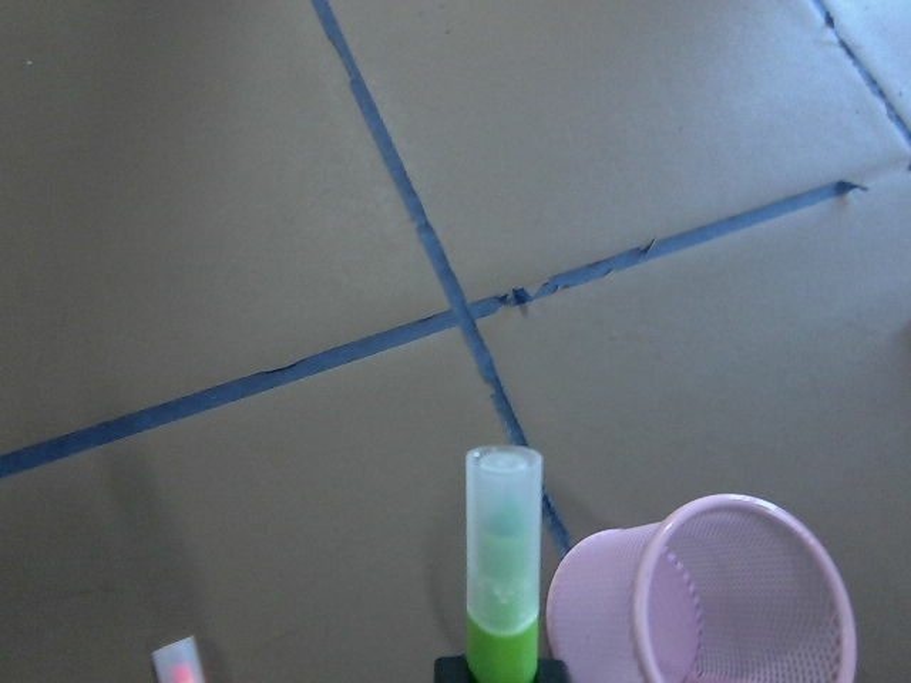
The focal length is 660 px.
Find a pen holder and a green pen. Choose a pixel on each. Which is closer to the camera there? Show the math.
Pen holder: at (605, 613), depth ≈ 27.1 cm
Green pen: at (503, 569), depth ≈ 16.5 cm
Depths: 16.5 < 27.1
Answer: green pen
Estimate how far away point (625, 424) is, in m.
0.368
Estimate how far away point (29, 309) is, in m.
0.317
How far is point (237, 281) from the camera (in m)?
0.345
